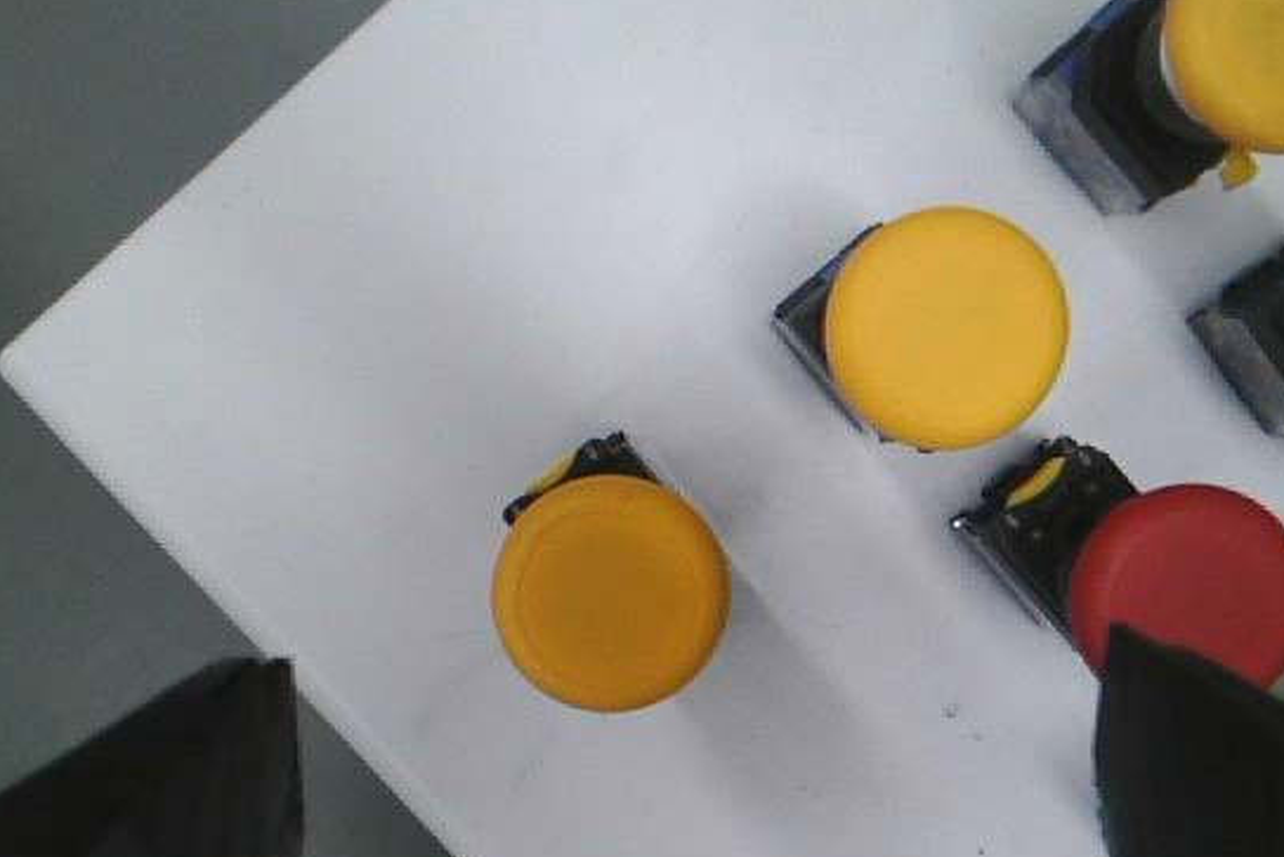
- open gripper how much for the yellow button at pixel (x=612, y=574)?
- 3.7 centimeters
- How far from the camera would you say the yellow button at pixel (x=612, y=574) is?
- 18.3 centimeters
